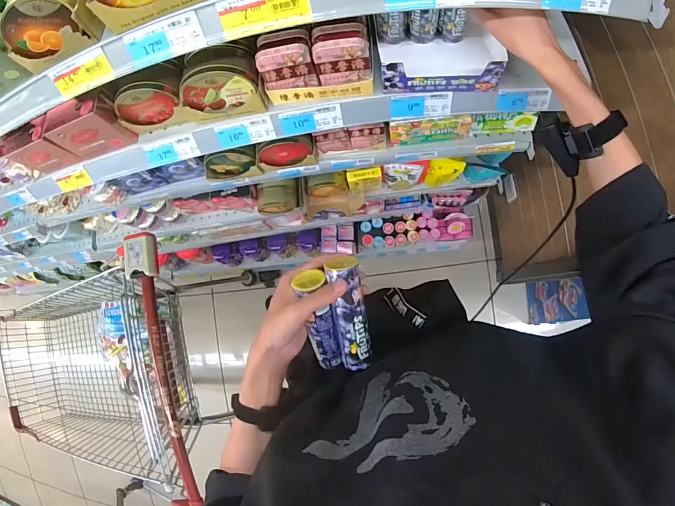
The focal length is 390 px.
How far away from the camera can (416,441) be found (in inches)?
11.43

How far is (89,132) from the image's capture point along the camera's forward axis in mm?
438

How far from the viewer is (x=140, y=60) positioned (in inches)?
12.50

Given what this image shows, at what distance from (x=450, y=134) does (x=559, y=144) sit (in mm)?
302

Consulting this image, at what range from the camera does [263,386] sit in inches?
17.68

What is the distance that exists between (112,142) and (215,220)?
1.856ft

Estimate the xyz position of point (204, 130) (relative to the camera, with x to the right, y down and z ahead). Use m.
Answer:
(-0.181, -0.164, 0.489)

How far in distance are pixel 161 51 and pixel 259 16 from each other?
0.103 metres

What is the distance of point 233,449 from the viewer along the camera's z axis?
43.4 centimetres

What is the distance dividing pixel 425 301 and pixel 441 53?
0.348 metres

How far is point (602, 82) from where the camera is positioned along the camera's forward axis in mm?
571

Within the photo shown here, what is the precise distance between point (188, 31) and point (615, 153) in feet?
1.412

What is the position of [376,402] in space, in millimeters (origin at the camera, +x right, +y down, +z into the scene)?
(41, 166, 411)

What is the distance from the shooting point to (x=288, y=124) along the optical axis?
49.1cm

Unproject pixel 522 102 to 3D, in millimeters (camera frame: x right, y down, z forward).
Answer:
(246, -204, 457)

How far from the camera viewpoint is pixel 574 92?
0.312 metres

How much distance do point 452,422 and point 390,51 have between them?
0.443 metres

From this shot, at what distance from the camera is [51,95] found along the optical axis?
0.332m
